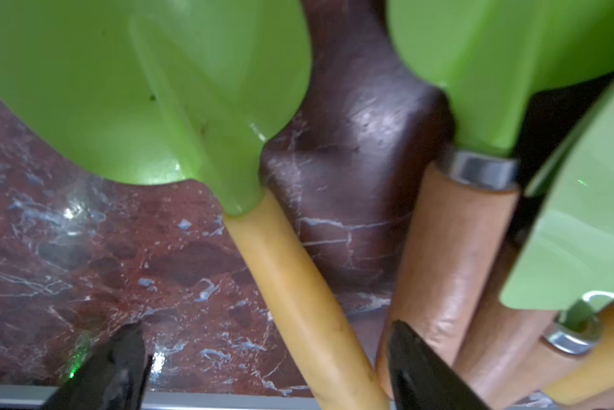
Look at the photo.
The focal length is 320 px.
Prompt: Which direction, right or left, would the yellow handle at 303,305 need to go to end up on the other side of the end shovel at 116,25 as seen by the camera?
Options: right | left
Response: left

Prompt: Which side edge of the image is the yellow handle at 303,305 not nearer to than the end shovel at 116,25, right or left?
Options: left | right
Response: left

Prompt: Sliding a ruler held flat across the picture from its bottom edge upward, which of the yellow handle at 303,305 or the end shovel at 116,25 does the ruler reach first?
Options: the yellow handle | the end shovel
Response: the yellow handle

